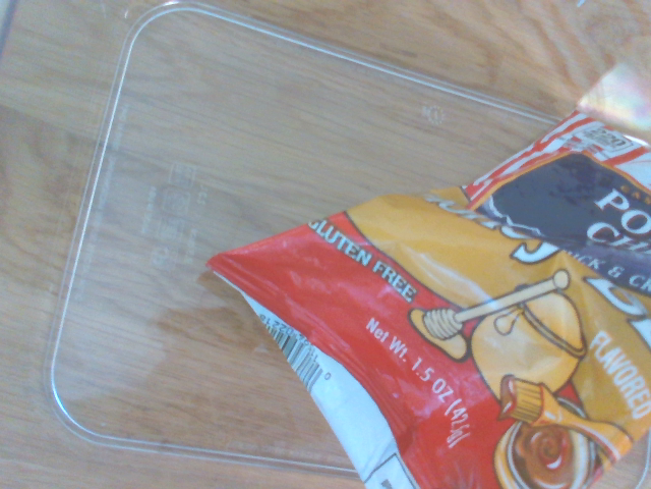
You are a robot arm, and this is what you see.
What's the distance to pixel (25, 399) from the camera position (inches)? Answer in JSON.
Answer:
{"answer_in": 7.7}
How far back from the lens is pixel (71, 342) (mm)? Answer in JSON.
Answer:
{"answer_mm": 200}
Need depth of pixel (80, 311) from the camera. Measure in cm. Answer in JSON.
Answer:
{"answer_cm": 20.2}
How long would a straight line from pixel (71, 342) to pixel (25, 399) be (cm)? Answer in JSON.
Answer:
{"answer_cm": 2.1}
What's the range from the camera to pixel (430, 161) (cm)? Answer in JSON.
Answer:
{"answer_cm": 24.2}
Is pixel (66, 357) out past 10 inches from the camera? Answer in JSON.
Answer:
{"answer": false}
